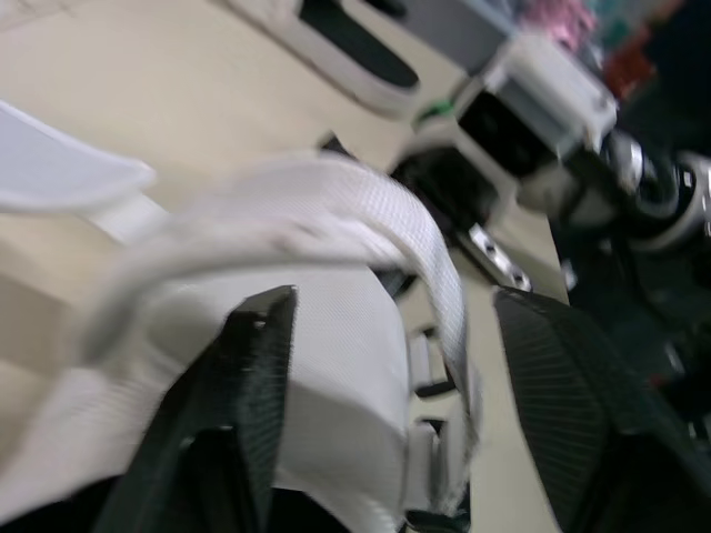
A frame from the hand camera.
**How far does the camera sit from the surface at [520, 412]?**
3.5 inches

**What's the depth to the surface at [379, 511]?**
3.8 inches

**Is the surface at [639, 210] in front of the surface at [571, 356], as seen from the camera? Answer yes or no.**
no

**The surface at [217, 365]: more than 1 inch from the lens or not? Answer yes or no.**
yes

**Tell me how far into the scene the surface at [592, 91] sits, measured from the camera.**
5.9 inches

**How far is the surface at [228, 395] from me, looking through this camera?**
2.5 inches

